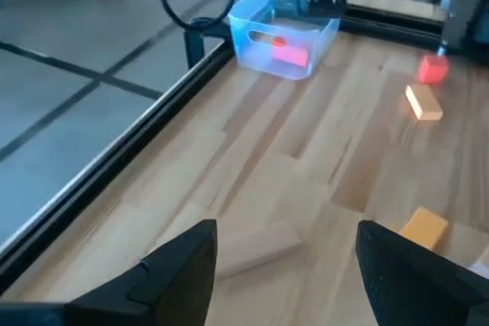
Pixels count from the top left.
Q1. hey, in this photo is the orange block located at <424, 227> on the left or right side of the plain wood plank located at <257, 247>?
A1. right

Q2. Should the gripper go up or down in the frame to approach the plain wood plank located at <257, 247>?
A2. down

